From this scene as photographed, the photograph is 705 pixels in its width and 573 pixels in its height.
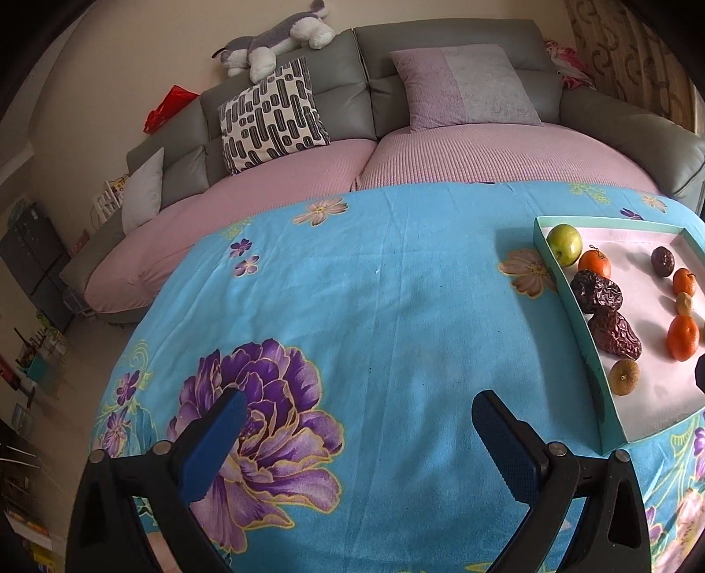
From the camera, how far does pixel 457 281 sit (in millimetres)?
236

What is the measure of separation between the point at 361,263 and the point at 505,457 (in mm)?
241

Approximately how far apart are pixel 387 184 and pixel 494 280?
1.057 feet

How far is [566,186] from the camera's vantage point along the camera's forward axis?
296 mm

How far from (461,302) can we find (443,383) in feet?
0.254

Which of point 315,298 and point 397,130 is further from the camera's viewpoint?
point 397,130

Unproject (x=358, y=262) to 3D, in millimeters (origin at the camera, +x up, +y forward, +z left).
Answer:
(52, 290, -1)

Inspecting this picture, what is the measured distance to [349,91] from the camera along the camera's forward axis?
751 millimetres

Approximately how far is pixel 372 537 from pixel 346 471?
1.88 inches

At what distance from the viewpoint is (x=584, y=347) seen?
14.4 centimetres

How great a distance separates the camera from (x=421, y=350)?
19.8 centimetres

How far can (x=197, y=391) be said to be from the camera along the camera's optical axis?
0.720ft

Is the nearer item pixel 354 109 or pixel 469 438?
pixel 469 438

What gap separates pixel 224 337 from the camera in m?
0.261

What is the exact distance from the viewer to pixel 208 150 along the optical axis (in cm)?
96.1

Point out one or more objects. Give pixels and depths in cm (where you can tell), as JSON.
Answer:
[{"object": "grey sofa", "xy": [361, 71]}, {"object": "tray", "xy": [573, 303], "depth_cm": 15.9}, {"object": "plush toy", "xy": [277, 39]}]

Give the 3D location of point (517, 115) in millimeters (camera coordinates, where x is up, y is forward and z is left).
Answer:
(548, 511, -449)

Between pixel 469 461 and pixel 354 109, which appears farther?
pixel 354 109
